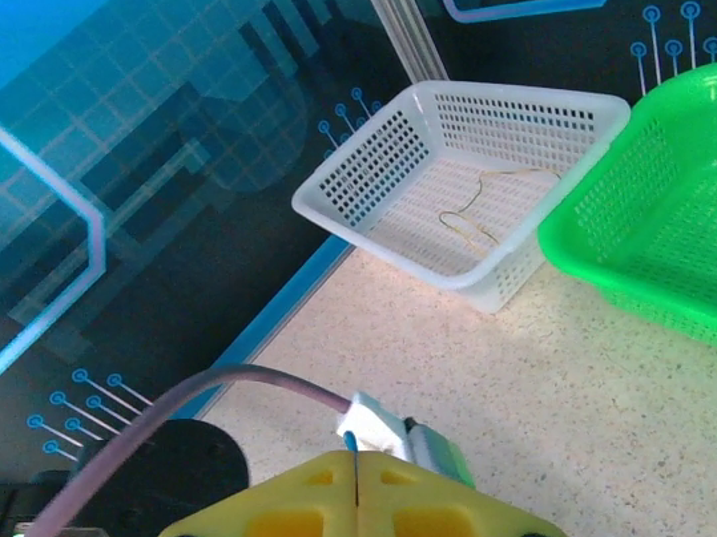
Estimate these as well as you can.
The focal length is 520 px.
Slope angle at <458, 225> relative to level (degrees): 1
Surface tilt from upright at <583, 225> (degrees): 10
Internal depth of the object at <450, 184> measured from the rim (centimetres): 9.8
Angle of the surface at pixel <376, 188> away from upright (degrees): 16
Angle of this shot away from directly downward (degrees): 53
